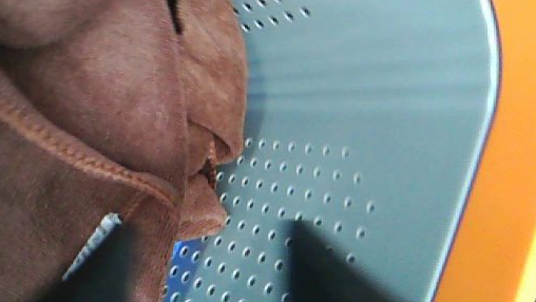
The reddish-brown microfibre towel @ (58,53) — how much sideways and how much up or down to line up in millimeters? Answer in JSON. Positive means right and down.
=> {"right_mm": -54, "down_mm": -27}
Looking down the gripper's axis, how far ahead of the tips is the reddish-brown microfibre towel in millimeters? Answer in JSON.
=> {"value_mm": 93}
